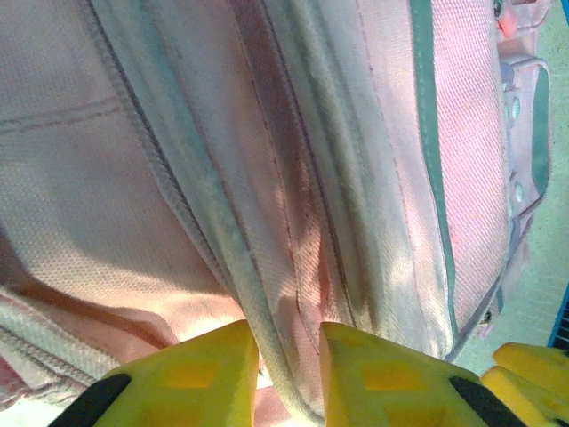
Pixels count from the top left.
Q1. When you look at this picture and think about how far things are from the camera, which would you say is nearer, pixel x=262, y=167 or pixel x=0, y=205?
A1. The nearer one is pixel x=0, y=205.

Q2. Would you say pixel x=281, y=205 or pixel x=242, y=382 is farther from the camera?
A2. Pixel x=281, y=205.

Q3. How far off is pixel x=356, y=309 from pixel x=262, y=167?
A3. Best guess: 53 millimeters.

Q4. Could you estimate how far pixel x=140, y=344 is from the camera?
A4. Close to 89 millimeters.

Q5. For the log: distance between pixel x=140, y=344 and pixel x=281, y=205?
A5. Straight line: 52 millimeters.

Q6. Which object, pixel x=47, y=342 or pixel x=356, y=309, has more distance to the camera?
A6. Pixel x=356, y=309, I'd say.

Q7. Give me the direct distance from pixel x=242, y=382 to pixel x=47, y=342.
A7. ~47 millimeters

